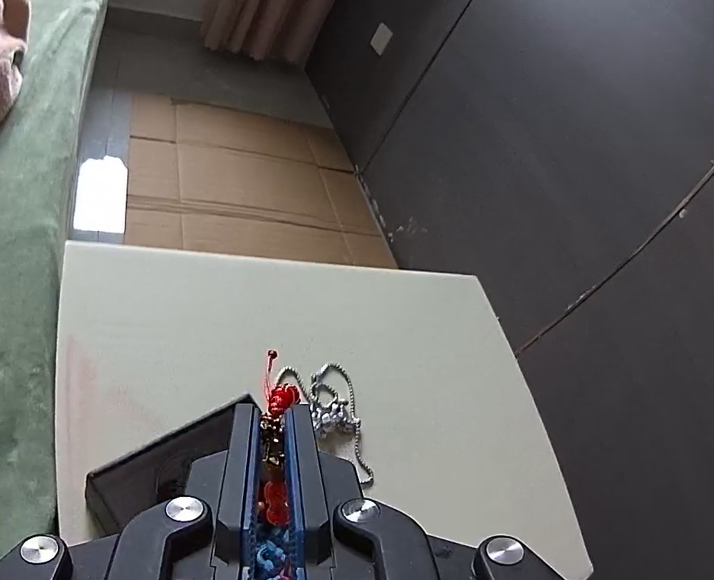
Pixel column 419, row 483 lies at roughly 34.5 centimeters from the camera.
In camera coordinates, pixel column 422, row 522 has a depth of 32.4 centimeters.
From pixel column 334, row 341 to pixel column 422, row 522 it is 16.4 centimeters.
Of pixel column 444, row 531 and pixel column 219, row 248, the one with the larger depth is pixel column 219, row 248.
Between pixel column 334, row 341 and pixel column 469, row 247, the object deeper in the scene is pixel column 469, row 247.
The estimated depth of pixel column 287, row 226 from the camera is 112.8 centimeters.
